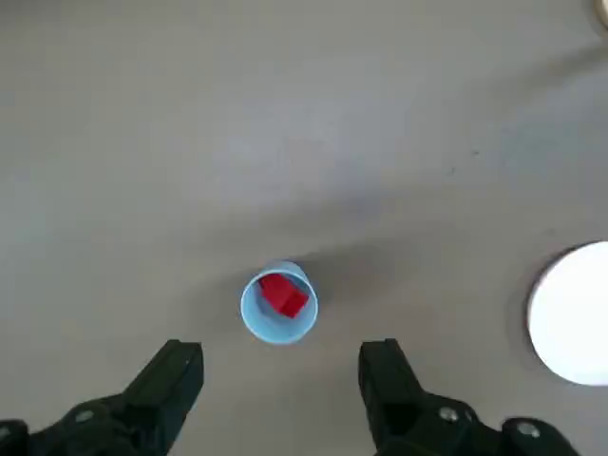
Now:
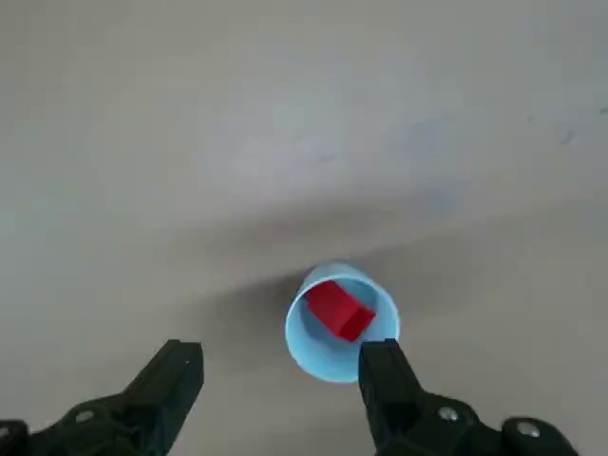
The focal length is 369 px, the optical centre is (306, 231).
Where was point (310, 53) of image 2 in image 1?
[263, 109]
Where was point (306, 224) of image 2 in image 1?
[262, 232]
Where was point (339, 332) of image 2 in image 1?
[281, 310]
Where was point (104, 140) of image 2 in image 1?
[113, 171]
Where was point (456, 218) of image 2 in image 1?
[372, 228]
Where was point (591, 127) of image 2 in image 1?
[469, 162]
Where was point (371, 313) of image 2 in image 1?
[304, 297]
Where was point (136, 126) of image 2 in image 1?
[136, 162]
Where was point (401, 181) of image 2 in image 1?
[331, 201]
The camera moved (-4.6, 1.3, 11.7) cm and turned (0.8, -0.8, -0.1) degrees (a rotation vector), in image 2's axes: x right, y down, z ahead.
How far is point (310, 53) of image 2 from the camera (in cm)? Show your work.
Same point in image 1: (263, 109)
Lens distortion: small
With the camera's turn undone = (263, 109) rotated by (-0.8, 0.8, 0.1) degrees = (269, 115)
Disparity in y = 115 - 53 = 62 px
Pixels from centre = 115 - 231 = -116 px
Depth = (focal length · move down - pixels from centre · move ahead) / disparity = (369 · 1.3 - (-116) · 11.7) / 62 = (479.7 - (-1357.2)) / 62 = 1836.9 / 62 = 29.6 cm
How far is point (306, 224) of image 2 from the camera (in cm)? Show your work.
Same point in image 1: (262, 232)
Lens distortion: small
With the camera's turn undone = (262, 232) rotated by (-0.8, 0.8, 0.1) degrees = (267, 237)
Disparity in x = 267 - 306 = -39 px
Pixels from centre = 267 - 306 = -39 px
Depth = (focal length · move right - pixels from centre · move ahead) / disparity = (369 · (-4.6) - (-39) · 11.7) / (-39) = (-1697.4 - (-456.3)) / (-39) = -1241.1 / (-39) = 31.8 cm
